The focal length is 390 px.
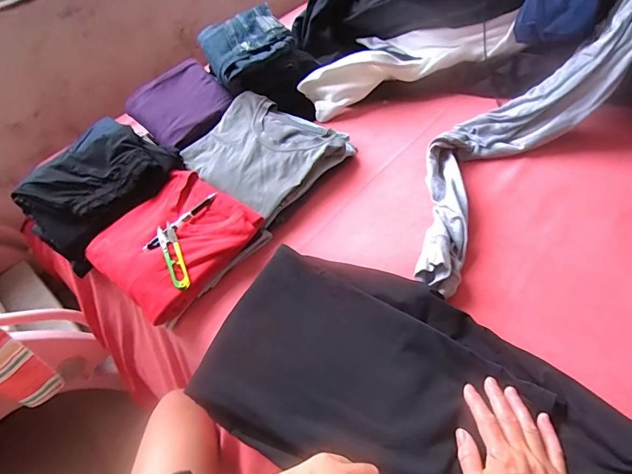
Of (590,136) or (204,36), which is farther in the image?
(204,36)

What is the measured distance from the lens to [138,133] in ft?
2.62

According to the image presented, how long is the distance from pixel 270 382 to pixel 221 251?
0.715 feet

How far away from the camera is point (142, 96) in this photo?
2.809 feet

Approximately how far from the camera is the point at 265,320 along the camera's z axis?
0.53 metres

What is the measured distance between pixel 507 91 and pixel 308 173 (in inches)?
18.14

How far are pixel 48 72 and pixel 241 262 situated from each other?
79.1cm

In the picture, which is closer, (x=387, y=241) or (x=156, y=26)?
(x=387, y=241)

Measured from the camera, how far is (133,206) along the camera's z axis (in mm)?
693

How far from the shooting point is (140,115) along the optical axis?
33.78 inches

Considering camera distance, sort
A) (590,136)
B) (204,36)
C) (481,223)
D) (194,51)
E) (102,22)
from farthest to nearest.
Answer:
(194,51), (102,22), (204,36), (590,136), (481,223)

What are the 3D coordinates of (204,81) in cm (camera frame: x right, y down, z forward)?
(-24.6, -34.2, 86.8)

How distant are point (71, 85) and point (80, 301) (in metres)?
0.59

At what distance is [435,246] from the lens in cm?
54.1

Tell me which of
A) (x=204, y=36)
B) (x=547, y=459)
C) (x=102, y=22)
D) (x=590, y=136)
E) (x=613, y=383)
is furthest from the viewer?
(x=102, y=22)

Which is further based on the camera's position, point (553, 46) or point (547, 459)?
point (553, 46)

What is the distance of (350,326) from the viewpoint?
0.50 m

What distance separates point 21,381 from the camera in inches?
26.89

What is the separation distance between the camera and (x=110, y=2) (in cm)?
101.0

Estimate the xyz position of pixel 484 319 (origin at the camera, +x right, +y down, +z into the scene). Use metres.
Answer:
(0.220, 0.107, 0.513)

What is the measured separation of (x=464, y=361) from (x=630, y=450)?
167 mm

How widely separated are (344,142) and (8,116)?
840 mm

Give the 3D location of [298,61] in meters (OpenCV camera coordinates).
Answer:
(-0.037, -0.374, 0.837)
